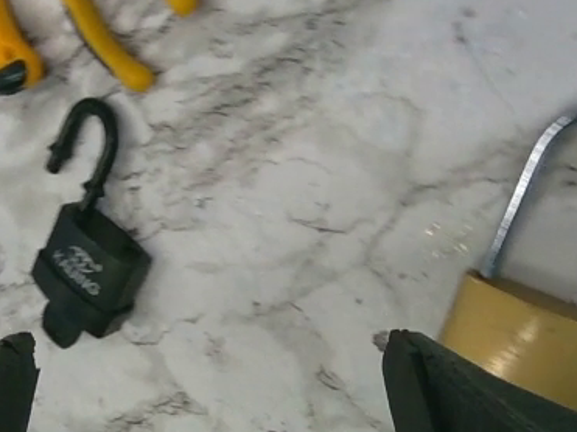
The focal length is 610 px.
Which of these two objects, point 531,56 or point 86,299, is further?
point 86,299

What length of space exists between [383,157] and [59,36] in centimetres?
17.8

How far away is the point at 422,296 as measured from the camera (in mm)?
244

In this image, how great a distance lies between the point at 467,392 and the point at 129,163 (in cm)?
23.1

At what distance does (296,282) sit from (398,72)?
0.317 ft

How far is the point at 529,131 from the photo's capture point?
216 millimetres

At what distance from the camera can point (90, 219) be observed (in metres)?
0.302

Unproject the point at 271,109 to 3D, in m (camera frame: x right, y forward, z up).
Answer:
(-0.008, 0.259, 0.044)

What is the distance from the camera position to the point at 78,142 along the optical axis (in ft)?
1.029

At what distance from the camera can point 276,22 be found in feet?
0.826

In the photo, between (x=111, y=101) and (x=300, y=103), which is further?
(x=111, y=101)

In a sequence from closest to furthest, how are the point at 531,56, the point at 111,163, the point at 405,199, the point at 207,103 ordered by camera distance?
the point at 531,56
the point at 405,199
the point at 207,103
the point at 111,163

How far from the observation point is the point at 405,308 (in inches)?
9.77

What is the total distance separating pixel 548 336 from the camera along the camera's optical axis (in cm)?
20.9

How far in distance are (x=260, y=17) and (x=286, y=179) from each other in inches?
2.60

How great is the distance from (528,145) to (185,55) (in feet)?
0.482

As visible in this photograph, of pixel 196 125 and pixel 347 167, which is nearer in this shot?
pixel 347 167

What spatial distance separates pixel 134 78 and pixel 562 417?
0.758 feet

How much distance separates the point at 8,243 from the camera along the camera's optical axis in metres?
0.357

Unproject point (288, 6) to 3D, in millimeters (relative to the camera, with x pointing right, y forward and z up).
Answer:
(-1, 248, 82)

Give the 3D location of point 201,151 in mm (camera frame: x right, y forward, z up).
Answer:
(-40, 280, 29)

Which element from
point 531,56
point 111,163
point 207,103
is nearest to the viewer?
point 531,56

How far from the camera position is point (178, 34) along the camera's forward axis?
27.4cm
